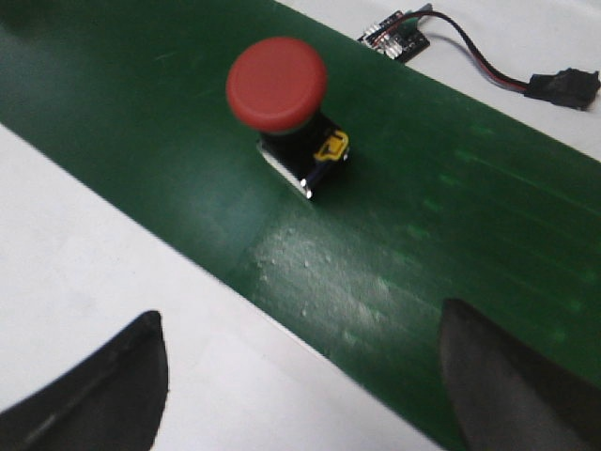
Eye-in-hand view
Operator: I'm about to grab the red-capped push button. How wide is it?
A. 0.020 m B. 0.125 m C. 0.067 m D. 0.036 m
Robot: D. 0.036 m
Operator: Quick one: depth of the red-capped push button?
A. 0.164 m B. 0.104 m
Robot: A. 0.164 m
